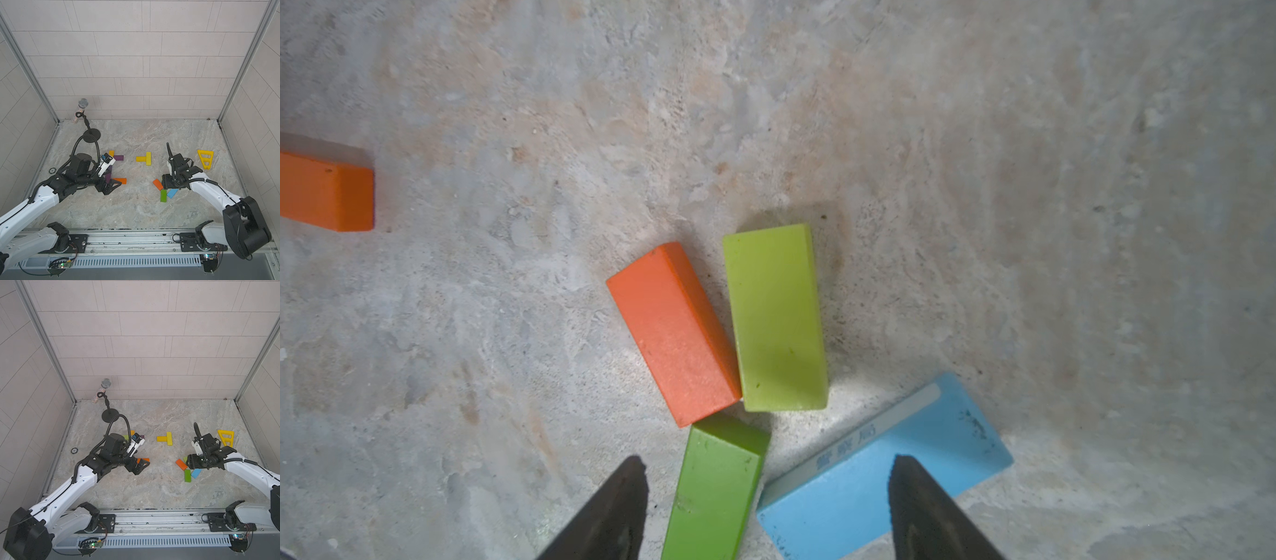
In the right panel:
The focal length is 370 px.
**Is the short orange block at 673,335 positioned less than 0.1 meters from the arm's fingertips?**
yes

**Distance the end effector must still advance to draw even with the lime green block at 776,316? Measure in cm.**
It's 4.5 centimeters.

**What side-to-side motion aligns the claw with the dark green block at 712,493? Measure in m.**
About 0.022 meters to the left.

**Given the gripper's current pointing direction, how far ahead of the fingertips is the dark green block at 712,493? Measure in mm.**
Approx. 28 millimeters.

